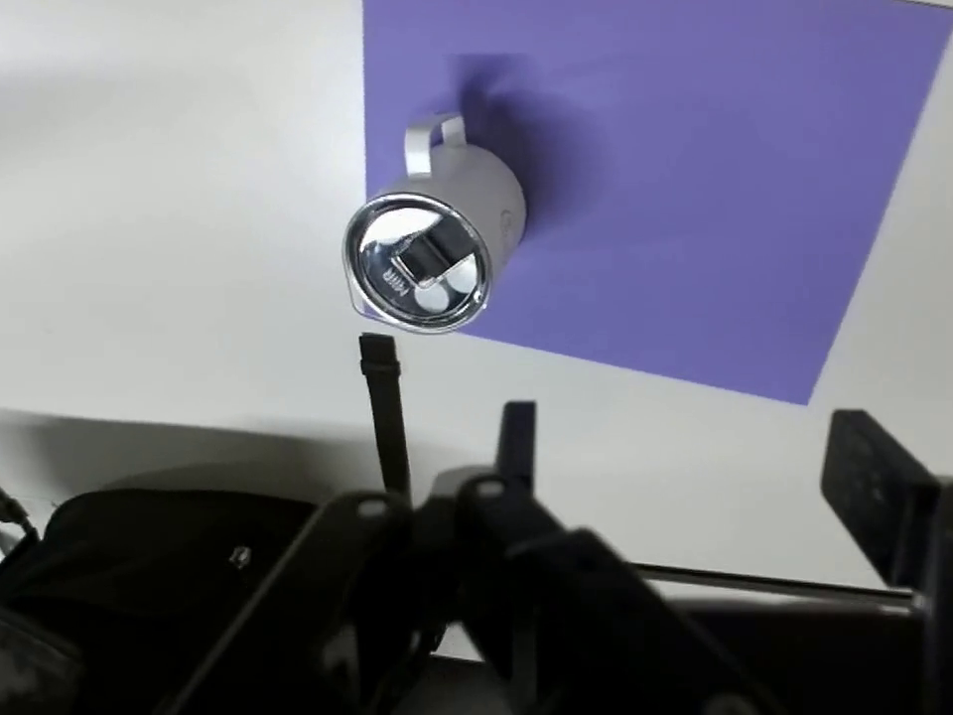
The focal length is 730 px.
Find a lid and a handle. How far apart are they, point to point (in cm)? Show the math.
Lid: pixel (414, 246), depth: about 40.4 cm
Handle: pixel (450, 122), depth: about 43.2 cm
Gap across the image: about 8.0 cm
Depth gap = 43.2 - 40.4 = 2.8 cm
Total distance = sqrt(gap across the image^2 + depth gap^2) = sqrt(8.0^2 + 2.8^2) = 8.5 cm
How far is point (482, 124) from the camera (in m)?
0.459
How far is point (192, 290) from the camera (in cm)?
56.9
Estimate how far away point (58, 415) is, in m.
0.674
